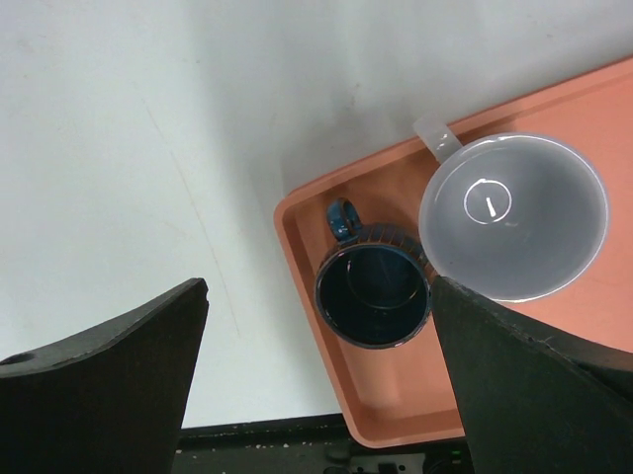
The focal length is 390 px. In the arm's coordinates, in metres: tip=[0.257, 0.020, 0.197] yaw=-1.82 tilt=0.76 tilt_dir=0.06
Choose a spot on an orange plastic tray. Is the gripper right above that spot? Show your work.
Orange plastic tray: pixel (598, 321)
Where the gripper would land: (367, 236)
Offset right in the image ≈ 0.163 m
Offset up in the image ≈ -0.070 m
Image right, in the arm's axes = (cos(yaw), sin(yaw)) = (cos(-1.82), sin(-1.82)) = (-0.247, -0.969)
Image up, in the arm's axes = (-sin(yaw), cos(yaw)) = (0.969, -0.247)
Move = offset right * image right + offset up * image up = 0.163 * (-0.247, -0.969) + (-0.070) * (0.969, -0.247) = (-0.108, -0.141) m
Target = tip + move = (0.257, 0.020) + (-0.108, -0.141) = (0.149, -0.121) m
Distance to move = sqrt((-0.108)^2 + (-0.141)^2) = 0.178 m
Lined up (within 0.02 m)? 0.178 >= 0.02, so no
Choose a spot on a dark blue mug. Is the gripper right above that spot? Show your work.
Dark blue mug: pixel (374, 294)
Where the gripper would land: (367, 236)
Offset right in the image ≈ -0.002 m
Offset up in the image ≈ -0.054 m
Image right, in the arm's axes = (cos(yaw), sin(yaw)) = (cos(-1.82), sin(-1.82)) = (-0.247, -0.969)
Image up, in the arm's axes = (-sin(yaw), cos(yaw)) = (0.969, -0.247)
Move = offset right * image right + offset up * image up = -0.002 * (-0.247, -0.969) + (-0.054) * (0.969, -0.247) = (-0.052, 0.015) m
Target = tip + move = (0.257, 0.020) + (-0.052, 0.015) = (0.205, 0.035) m
Distance to move = sqrt((-0.052)^2 + 0.015^2) = 0.054 m
Lined up (within 0.02 m)? 0.054 >= 0.02, so no
